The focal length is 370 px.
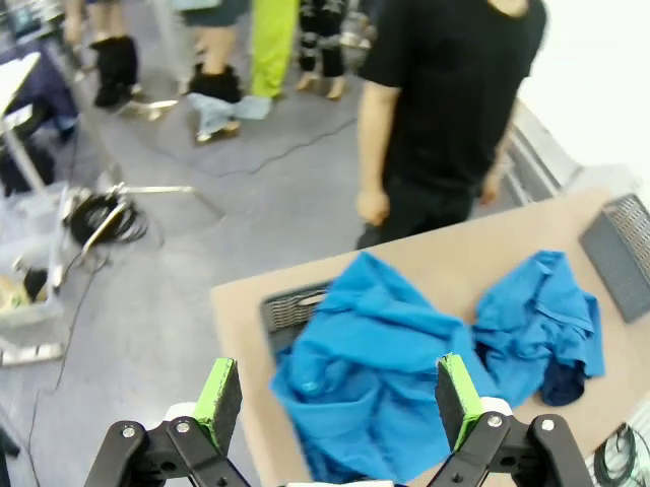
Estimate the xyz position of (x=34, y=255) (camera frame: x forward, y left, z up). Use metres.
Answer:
(1.431, 1.460, -0.061)

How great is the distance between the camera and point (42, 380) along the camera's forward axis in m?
1.219

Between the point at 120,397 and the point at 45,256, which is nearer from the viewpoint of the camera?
the point at 120,397

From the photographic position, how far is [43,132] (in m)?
1.960

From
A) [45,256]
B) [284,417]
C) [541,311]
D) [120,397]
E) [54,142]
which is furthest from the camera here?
[54,142]

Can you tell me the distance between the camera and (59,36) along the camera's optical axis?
2.920 meters

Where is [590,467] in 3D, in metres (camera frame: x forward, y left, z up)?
(0.605, -0.646, -0.548)

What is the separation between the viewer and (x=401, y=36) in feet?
2.036

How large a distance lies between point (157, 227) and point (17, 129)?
44.03 inches

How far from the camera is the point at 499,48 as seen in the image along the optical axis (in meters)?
0.599

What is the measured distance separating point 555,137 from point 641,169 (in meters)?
1.101

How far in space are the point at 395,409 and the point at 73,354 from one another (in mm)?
1522

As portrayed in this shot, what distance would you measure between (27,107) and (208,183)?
53.03 inches

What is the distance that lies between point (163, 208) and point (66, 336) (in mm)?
820

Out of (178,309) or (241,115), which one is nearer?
(178,309)

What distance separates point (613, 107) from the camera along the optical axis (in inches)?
62.60

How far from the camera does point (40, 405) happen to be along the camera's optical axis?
1155 millimetres

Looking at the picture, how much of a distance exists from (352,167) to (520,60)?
4.768 ft

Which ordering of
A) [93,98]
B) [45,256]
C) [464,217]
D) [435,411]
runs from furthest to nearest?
[93,98] > [45,256] > [464,217] > [435,411]

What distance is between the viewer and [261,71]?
2.143m

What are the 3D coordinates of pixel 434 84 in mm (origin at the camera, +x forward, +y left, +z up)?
(690, -222, 326)

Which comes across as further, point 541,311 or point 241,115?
point 241,115

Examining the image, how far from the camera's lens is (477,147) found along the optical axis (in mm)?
804
